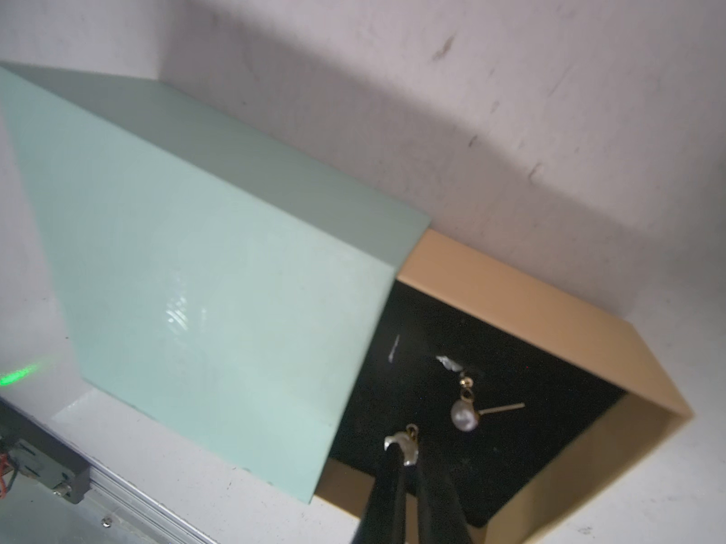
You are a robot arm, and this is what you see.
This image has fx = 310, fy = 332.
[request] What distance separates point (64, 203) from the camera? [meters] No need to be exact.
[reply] 0.08 m.
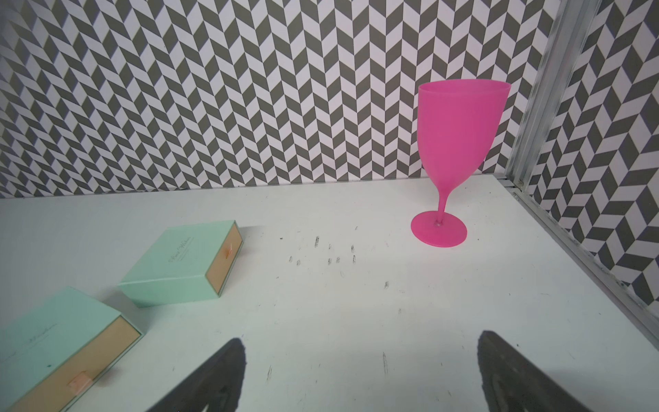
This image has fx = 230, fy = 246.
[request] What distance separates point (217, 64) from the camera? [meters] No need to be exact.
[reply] 0.39 m.
